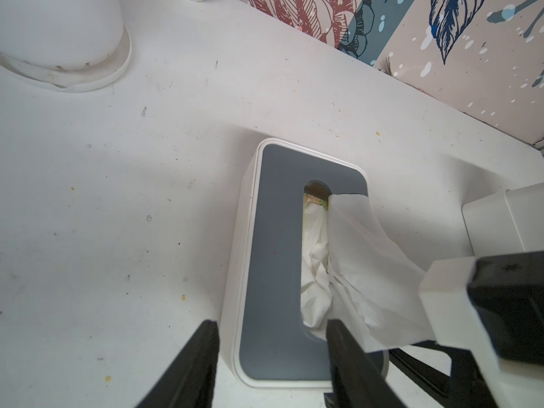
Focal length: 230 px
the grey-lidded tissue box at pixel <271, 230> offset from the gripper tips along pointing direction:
8.7 centimeters.
